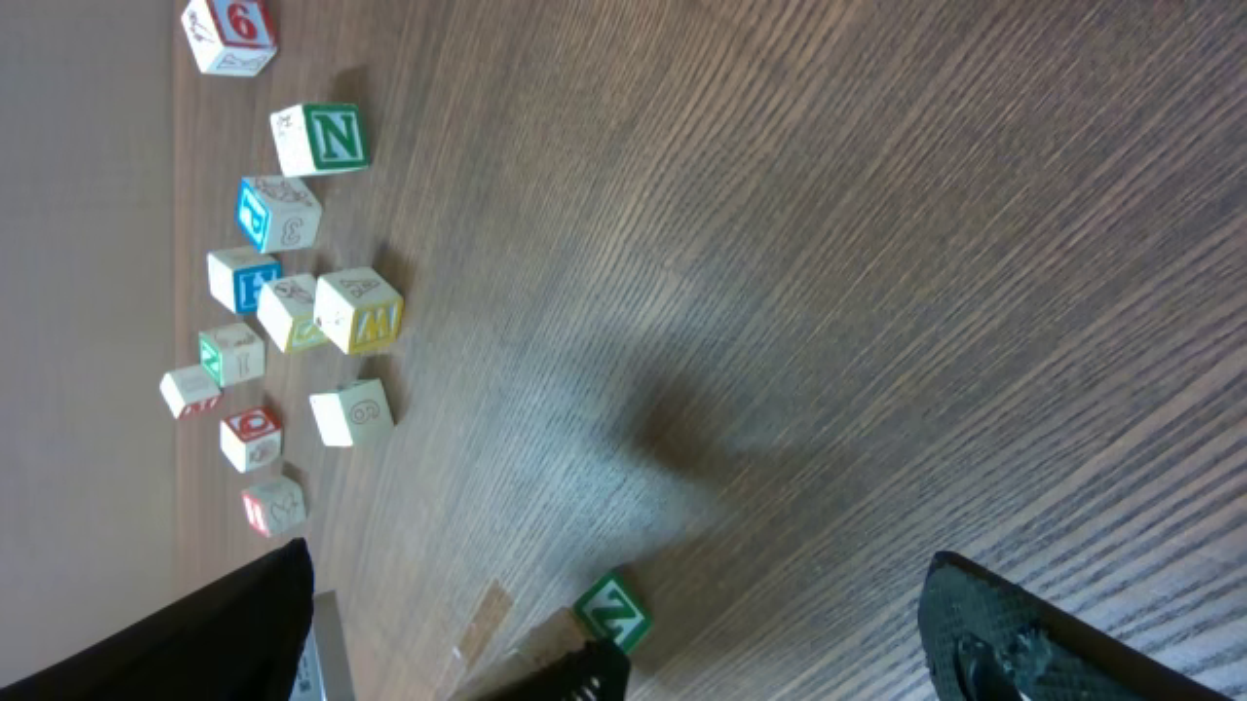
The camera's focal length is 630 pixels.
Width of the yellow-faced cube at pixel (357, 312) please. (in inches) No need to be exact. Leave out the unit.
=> 2
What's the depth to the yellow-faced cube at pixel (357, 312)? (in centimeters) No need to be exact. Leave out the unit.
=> 31
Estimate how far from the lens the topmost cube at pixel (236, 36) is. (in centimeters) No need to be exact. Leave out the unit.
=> 32
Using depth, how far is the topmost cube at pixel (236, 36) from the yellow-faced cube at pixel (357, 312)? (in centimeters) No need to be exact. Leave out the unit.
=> 16
